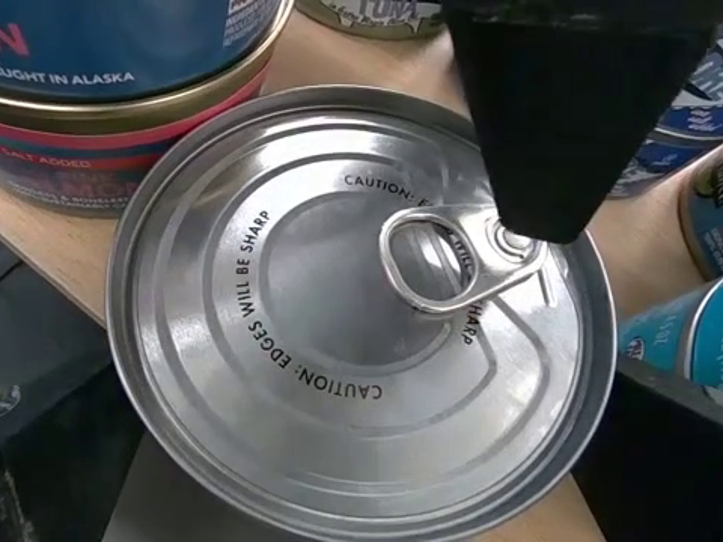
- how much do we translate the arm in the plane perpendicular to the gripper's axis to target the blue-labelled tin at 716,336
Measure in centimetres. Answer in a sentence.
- Shift 6.6 cm to the right and 1.2 cm up.
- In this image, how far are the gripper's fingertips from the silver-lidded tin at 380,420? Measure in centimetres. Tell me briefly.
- Around 3.4 cm, I'd say.
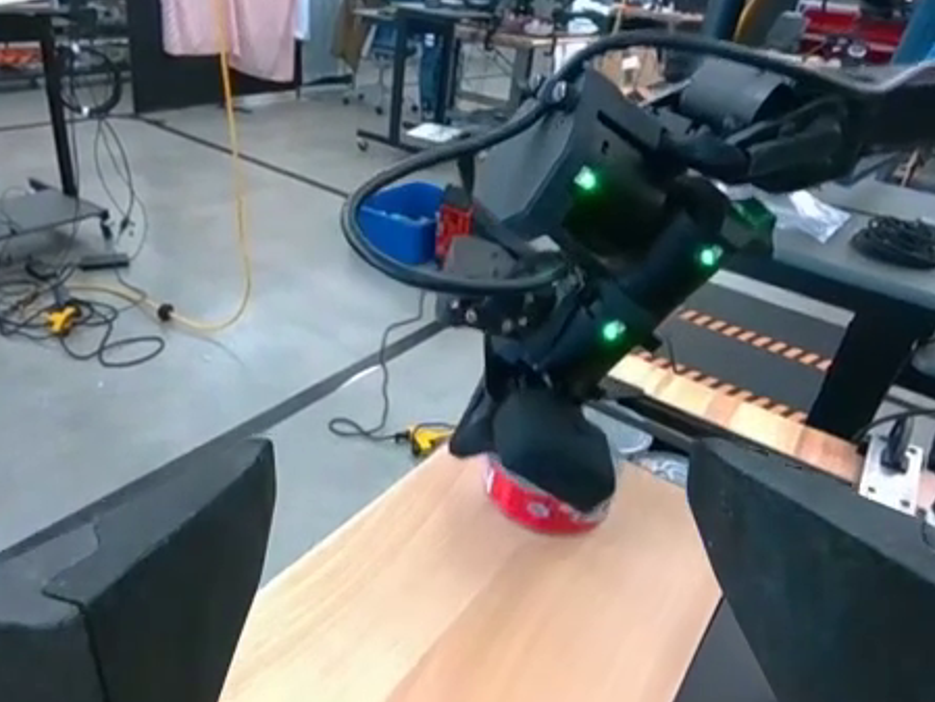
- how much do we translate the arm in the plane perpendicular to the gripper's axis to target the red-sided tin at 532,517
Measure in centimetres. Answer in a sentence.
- Shift 5.5 cm to the right and 18.2 cm down.
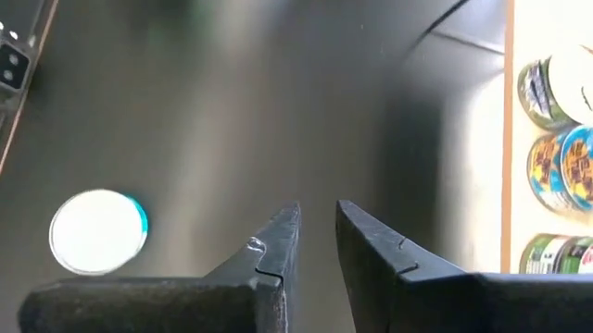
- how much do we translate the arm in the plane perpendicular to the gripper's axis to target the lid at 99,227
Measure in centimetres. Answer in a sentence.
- Shift 21.6 cm to the left and 11.4 cm down.
